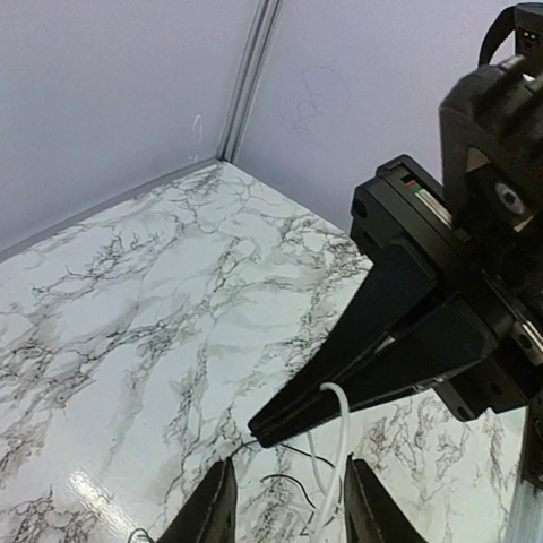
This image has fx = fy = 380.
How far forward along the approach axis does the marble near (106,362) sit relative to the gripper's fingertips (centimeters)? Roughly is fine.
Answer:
23 centimeters
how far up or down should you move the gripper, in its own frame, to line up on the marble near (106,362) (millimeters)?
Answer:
down by 144 millimeters
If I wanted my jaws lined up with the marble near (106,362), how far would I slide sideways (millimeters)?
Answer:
left by 190 millimeters
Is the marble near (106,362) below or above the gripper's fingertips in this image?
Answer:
above
